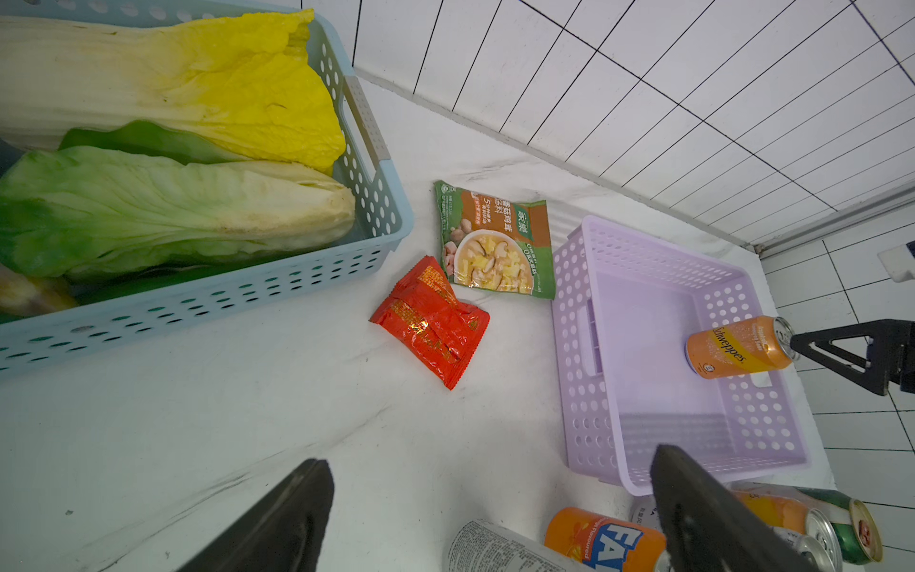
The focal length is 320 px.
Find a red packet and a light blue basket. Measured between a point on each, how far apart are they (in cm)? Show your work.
Red packet: at (440, 326), depth ≈ 30.2 cm
Light blue basket: at (325, 267), depth ≈ 24.1 cm
Offset in the image plane ≈ 9.4 cm
Depth offset = 30.2 - 24.1 = 6.1 cm
Distance = sqrt(offset in the image plane^2 + depth offset^2) = sqrt(9.4^2 + 6.1^2) = 11.2 cm
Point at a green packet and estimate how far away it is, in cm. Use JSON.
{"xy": [497, 253], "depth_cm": 37.2}
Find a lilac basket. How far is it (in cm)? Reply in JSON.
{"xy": [640, 292], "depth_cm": 47.9}
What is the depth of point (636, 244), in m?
0.398
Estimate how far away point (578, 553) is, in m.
0.257
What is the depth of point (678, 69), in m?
0.401
